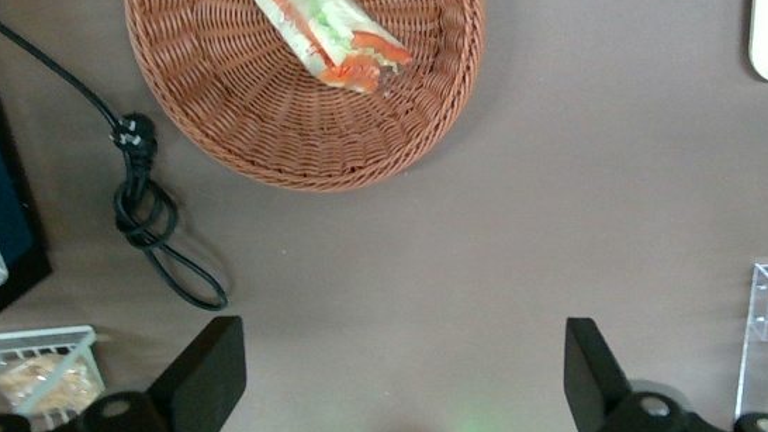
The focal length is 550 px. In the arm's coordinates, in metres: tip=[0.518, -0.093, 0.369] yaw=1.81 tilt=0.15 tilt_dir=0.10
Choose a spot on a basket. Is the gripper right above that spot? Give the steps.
Basket: at (312, 151)
Spot straight below the gripper: (441, 96)
Error right in the picture ≈ -0.122 m
Error up in the picture ≈ -0.057 m
Picture right, in the arm's axes = (cos(yaw), sin(yaw)) = (cos(1.81), sin(1.81)) = (-0.237, 0.972)
Picture up, in the arm's axes = (-sin(yaw), cos(yaw)) = (-0.972, -0.237)
Move = error right × picture right + error up × picture up = -0.122 × (-0.237, 0.972) + (-0.057) × (-0.972, -0.237) = (0.084, -0.105) m
New position = tip + move = (0.518, -0.093) + (0.084, -0.105) = (0.602, -0.198) m
Length of the move = √(0.084² + (-0.105)²) = 0.134 m
Lined up (within 0.02 m)? 0.134 ≥ 0.02, so no
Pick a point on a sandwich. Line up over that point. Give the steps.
Sandwich: at (327, 17)
Spot straight below the gripper: (441, 96)
Error right in the picture ≈ -0.079 m
Error up in the picture ≈ 0.072 m
Picture right, in the arm's axes = (cos(yaw), sin(yaw)) = (cos(1.81), sin(1.81)) = (-0.237, 0.972)
Picture up, in the arm's axes = (-sin(yaw), cos(yaw)) = (-0.972, -0.237)
Move = error right × picture right + error up × picture up = -0.079 × (-0.237, 0.972) + 0.072 × (-0.972, -0.237) = (-0.051, -0.094) m
New position = tip + move = (0.518, -0.093) + (-0.051, -0.094) = (0.467, -0.187) m
Length of the move = √((-0.051)² + (-0.094)²) = 0.107 m
Already lined up (within 0.02 m)? 0.107 ≥ 0.02, so no
